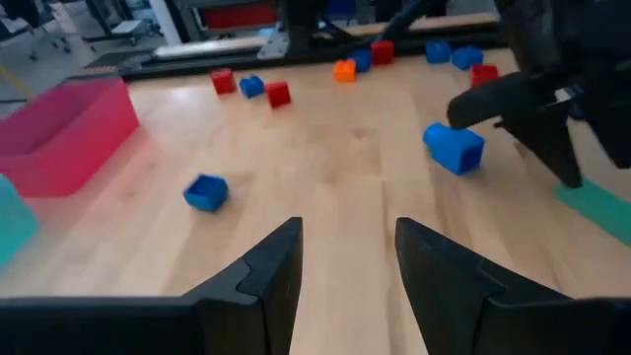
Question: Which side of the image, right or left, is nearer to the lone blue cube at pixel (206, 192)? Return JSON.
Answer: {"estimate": "left"}

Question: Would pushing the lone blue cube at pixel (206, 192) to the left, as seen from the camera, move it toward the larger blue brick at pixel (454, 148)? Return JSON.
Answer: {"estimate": "no"}

